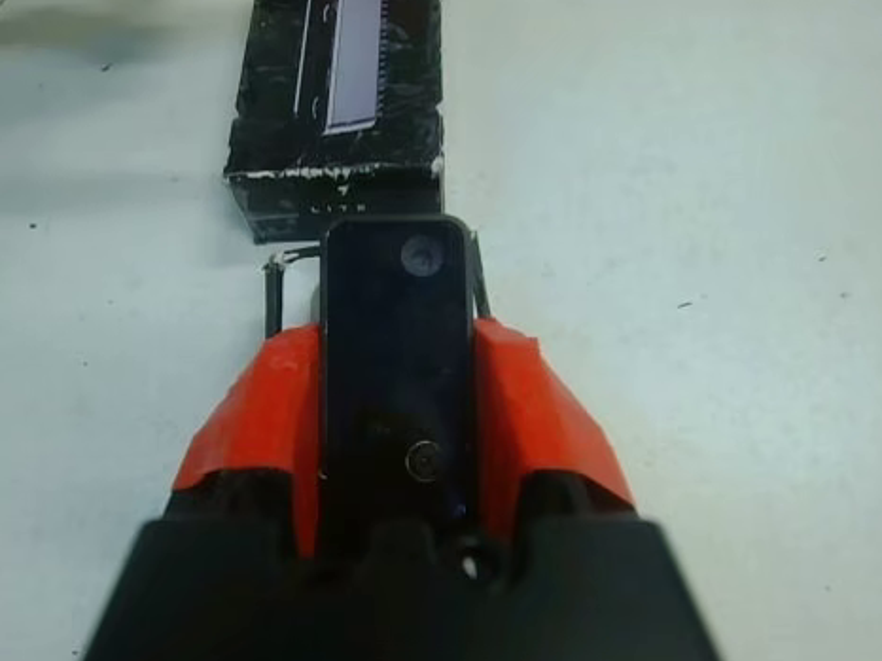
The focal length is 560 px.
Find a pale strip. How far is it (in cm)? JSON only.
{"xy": [358, 12], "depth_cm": 16.0}
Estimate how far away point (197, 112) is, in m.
0.188
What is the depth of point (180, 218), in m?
0.171
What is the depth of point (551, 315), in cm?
14.4
